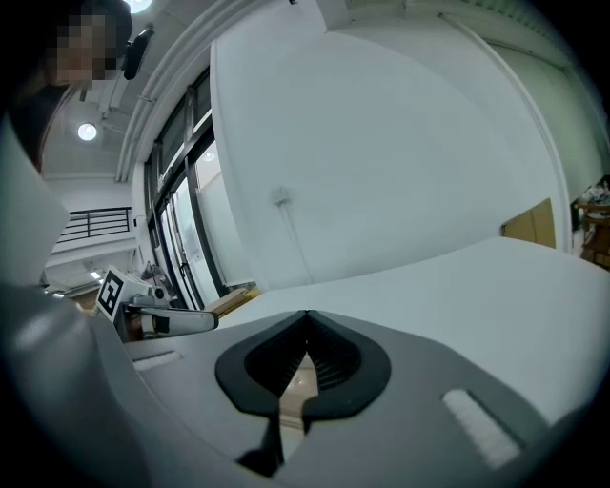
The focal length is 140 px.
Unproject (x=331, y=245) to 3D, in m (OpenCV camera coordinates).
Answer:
(0.124, 0.022, 0.701)

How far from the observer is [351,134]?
0.584m

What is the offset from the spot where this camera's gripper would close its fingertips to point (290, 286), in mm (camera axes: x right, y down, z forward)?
(-87, 214, 711)

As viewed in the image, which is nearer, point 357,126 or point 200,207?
point 357,126

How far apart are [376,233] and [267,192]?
2.030ft

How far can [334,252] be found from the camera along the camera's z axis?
0.700m

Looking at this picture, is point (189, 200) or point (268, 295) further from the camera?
point (189, 200)

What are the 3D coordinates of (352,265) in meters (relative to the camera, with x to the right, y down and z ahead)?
(0.224, 0.120, 0.676)

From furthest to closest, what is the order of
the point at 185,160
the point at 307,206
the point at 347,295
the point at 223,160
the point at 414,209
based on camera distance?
the point at 185,160 > the point at 223,160 > the point at 307,206 > the point at 414,209 > the point at 347,295

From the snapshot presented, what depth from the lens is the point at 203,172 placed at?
4.920 feet

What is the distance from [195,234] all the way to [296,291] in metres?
1.675

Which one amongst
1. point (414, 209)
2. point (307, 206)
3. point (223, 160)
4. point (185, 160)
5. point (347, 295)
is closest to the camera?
point (347, 295)

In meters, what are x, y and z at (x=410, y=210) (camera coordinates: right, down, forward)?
(0.462, -0.137, 0.549)

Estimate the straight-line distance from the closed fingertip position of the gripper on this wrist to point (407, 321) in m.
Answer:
0.283

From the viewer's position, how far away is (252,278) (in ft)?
4.434

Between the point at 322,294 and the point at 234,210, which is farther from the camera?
the point at 234,210

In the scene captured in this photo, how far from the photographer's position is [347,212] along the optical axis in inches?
25.65

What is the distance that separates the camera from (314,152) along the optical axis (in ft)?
2.168

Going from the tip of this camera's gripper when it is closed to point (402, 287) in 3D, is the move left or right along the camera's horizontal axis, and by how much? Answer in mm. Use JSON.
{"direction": "right", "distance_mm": 294}

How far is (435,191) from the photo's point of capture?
494mm

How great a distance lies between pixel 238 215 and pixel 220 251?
0.862m

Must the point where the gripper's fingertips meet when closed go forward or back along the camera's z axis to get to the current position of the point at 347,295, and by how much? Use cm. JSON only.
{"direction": "forward", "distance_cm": 36.0}

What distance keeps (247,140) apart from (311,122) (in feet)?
1.432

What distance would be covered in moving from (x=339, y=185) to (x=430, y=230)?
18.42 inches

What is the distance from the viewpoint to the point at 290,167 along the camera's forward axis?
2.351ft

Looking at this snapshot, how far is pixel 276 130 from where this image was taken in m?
0.708

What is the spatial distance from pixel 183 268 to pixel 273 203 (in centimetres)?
205.3
